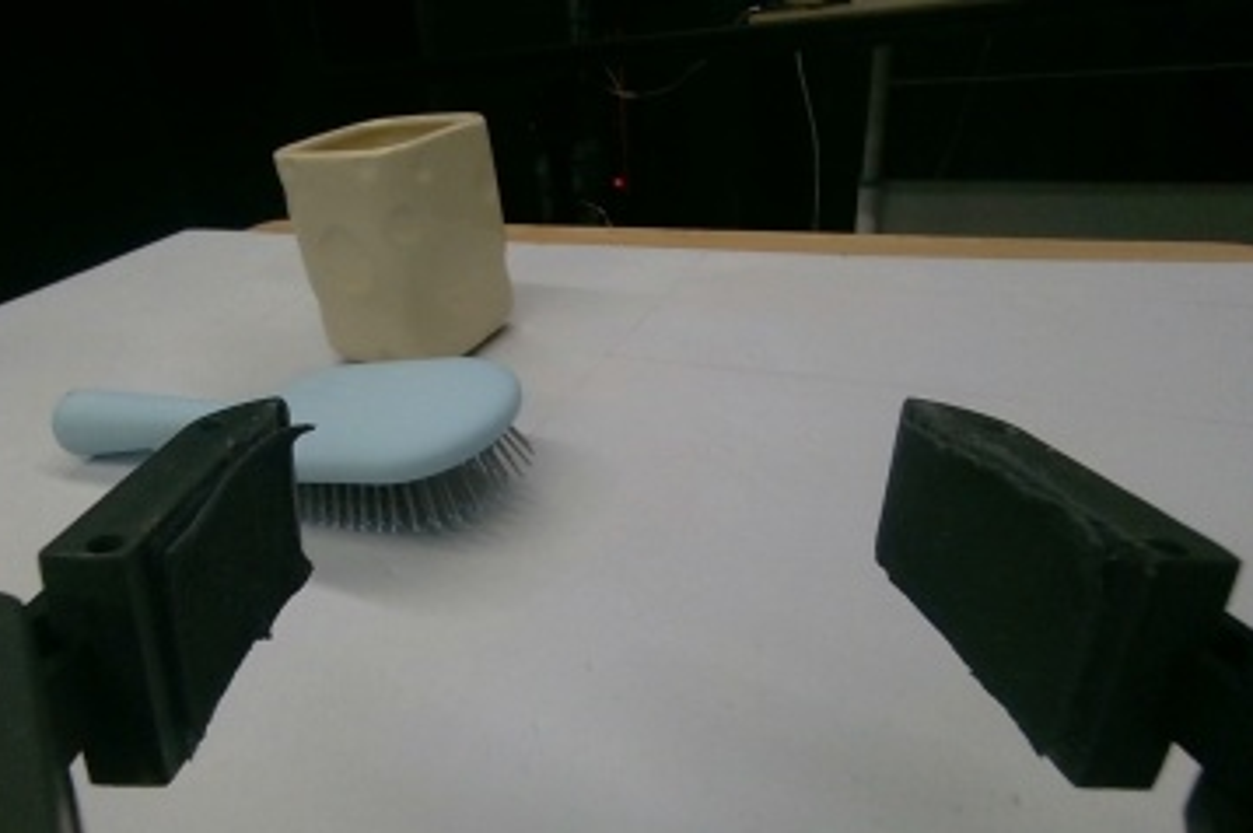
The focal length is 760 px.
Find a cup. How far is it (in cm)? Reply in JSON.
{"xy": [386, 180], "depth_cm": 31.7}
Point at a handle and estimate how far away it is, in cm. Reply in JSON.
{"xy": [110, 421], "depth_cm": 32.0}
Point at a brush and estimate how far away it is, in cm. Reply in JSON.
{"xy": [411, 453], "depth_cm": 23.3}
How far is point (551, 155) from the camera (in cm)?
181.7
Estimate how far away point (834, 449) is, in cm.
26.6
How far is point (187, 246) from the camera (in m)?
0.665
